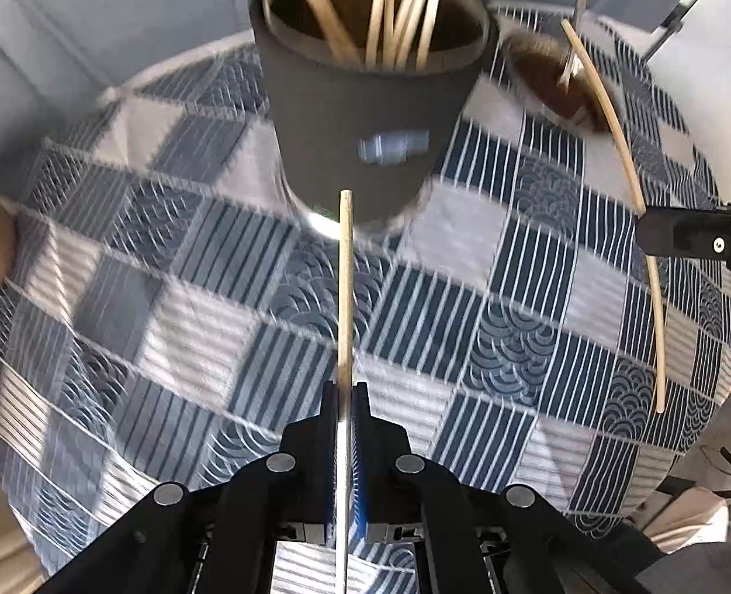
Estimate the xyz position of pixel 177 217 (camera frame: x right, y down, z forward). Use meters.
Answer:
(-0.154, -0.067, 0.264)

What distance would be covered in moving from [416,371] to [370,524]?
199mm

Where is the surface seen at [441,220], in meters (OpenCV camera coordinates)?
(0.062, -0.062, 0.284)

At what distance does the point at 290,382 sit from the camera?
0.819 feet

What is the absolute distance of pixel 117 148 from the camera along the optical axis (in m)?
0.271

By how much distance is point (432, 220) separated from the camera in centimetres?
28.3

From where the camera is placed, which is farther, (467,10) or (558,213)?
(558,213)

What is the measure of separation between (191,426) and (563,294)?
12.67 inches

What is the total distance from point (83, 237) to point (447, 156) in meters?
0.338

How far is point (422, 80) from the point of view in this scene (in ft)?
0.391

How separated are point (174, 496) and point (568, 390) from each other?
301 mm

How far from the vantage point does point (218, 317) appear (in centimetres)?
25.3

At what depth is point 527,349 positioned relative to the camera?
0.270 meters

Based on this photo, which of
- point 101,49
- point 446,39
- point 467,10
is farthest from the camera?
point 101,49

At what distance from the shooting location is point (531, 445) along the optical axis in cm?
25.6

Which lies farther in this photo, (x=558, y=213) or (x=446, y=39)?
(x=558, y=213)

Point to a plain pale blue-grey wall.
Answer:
(67, 22)

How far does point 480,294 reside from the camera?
0.275 meters
